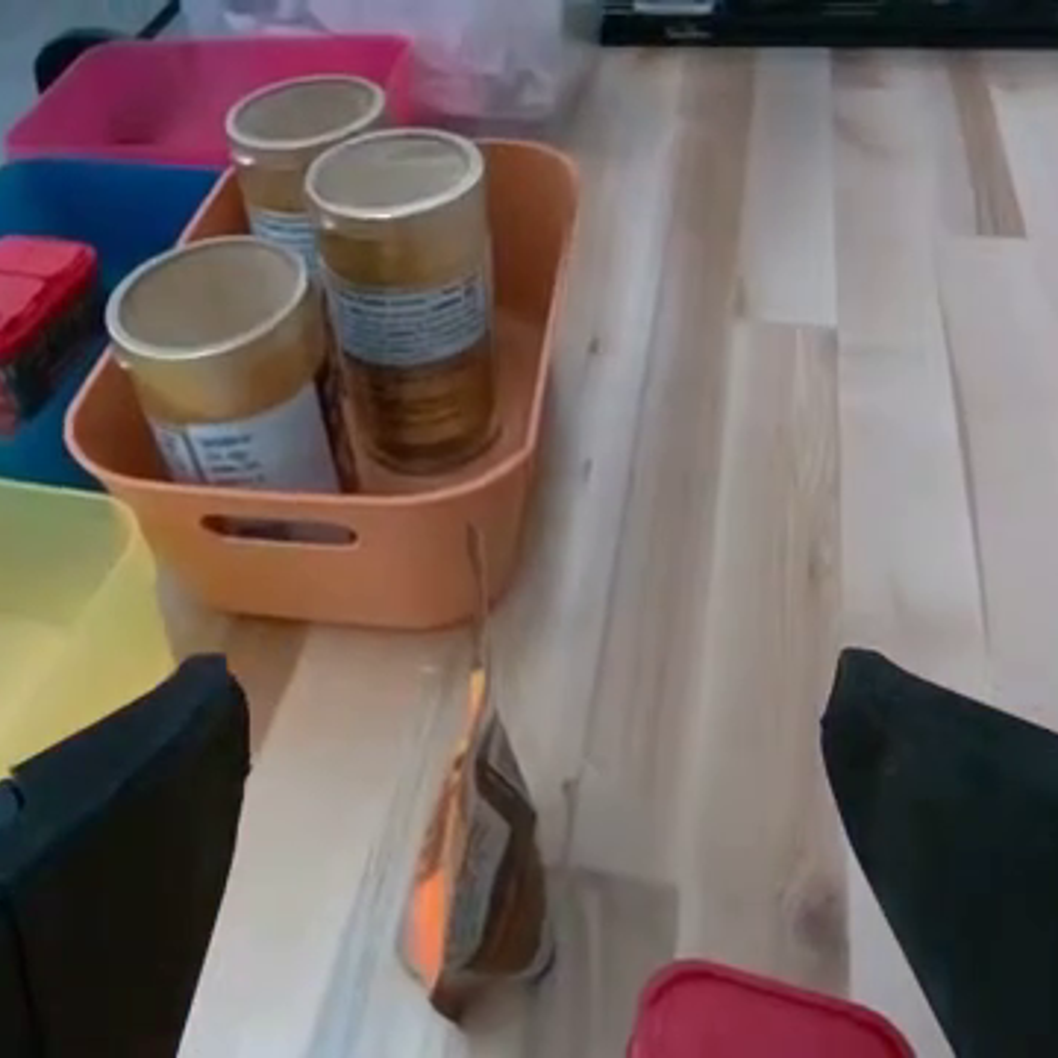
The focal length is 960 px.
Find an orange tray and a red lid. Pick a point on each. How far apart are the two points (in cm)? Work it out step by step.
Orange tray: pixel (389, 577), depth ≈ 29.4 cm
Red lid: pixel (721, 1012), depth ≈ 16.7 cm
Offset across the image ≈ 9.8 cm
Depth offset = 29.4 − 16.7 = 12.7 cm
Straight-line distance = √(offset across the image² + depth offset²) = √(9.8² + 12.7²) = 16.0 cm
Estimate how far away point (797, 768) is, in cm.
28.4
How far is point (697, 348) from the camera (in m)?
0.417
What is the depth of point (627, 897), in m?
0.263
